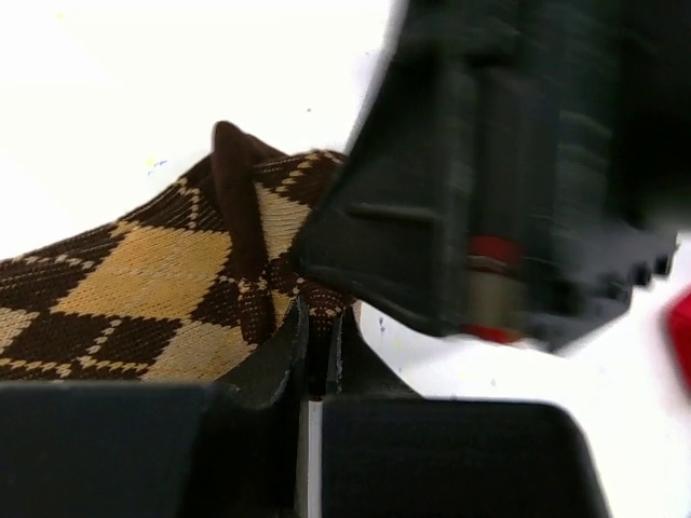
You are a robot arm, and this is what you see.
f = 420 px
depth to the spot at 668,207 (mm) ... 71
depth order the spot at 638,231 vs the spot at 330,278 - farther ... spot at 330,278
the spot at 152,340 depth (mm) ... 143
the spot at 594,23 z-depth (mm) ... 63
